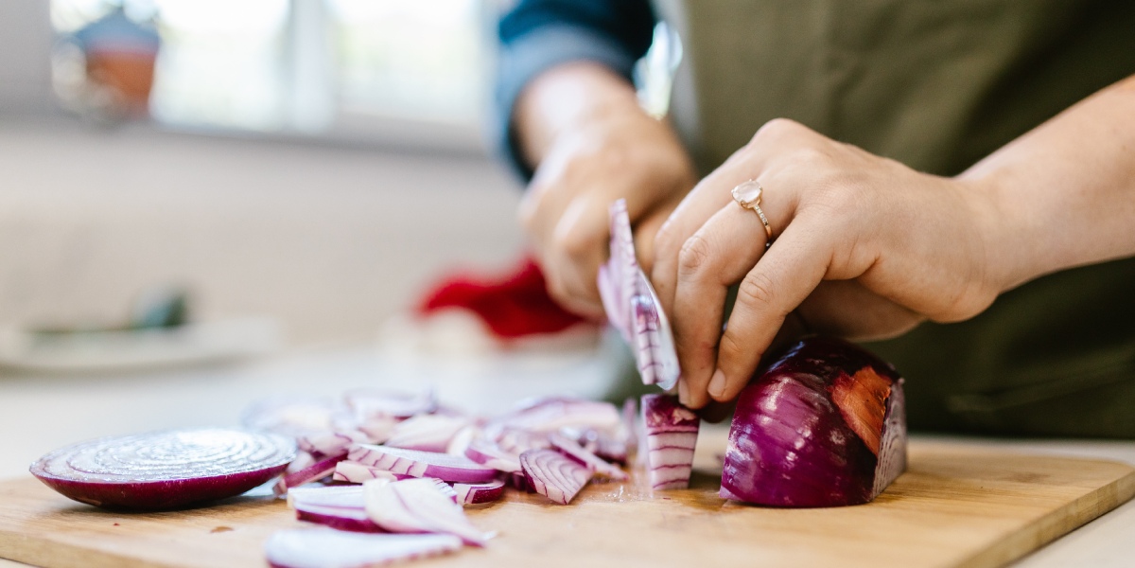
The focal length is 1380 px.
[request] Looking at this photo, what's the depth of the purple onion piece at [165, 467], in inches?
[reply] The depth is 14.7 inches.
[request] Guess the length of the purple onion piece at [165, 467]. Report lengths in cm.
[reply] Around 7.1 centimetres long.
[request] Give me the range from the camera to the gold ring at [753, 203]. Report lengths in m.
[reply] Roughly 0.375 metres.
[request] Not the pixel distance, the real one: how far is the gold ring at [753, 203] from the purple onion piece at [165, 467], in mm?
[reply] 175 millimetres or so.
